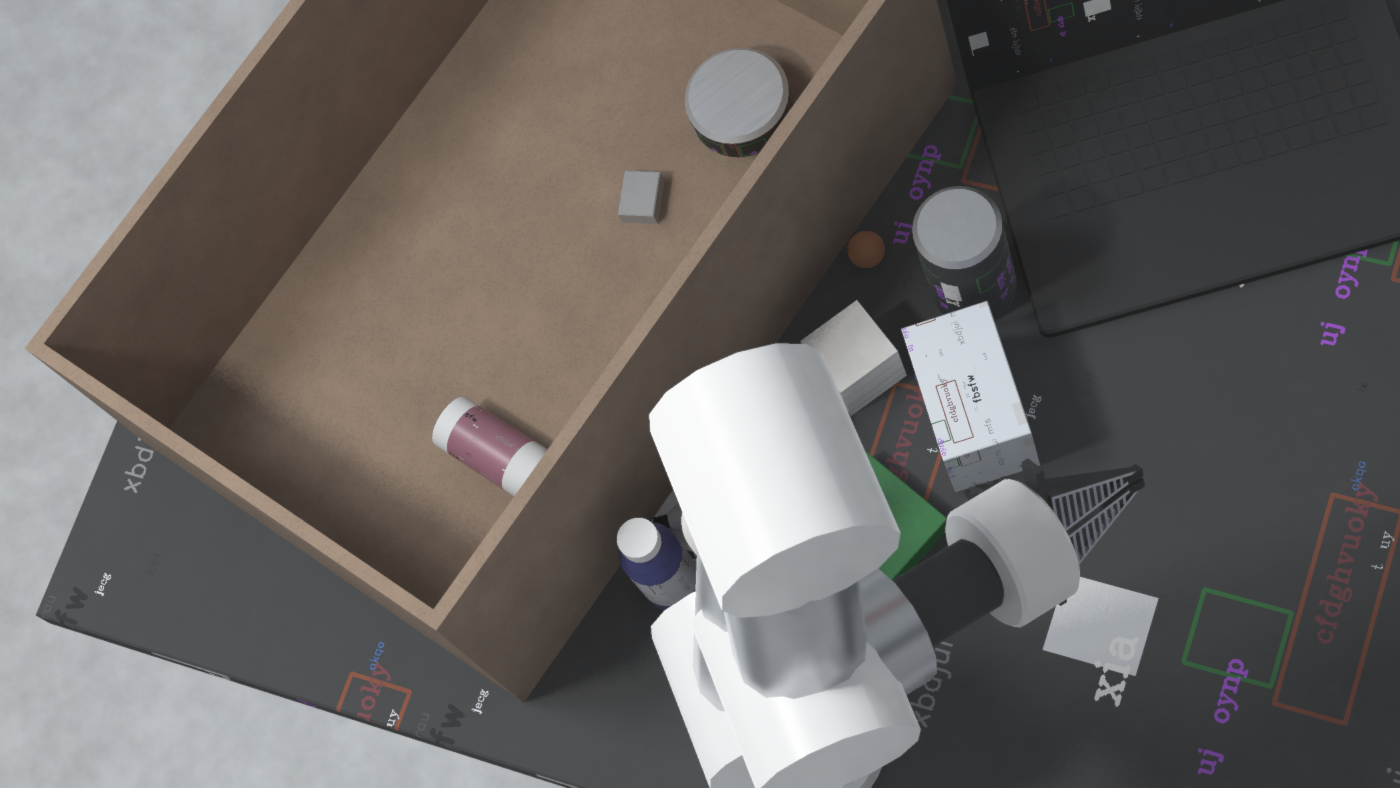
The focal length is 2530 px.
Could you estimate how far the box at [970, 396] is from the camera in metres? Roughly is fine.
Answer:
Approx. 1.9 metres.
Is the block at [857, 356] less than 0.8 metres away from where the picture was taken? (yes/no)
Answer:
No.
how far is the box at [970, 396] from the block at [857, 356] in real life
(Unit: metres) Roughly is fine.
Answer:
Approx. 0.1 metres.
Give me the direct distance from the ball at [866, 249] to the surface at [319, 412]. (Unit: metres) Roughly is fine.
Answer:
Approx. 0.5 metres.
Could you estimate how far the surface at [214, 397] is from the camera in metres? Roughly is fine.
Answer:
Approx. 2.1 metres.
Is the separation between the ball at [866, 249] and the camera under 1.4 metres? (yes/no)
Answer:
No.
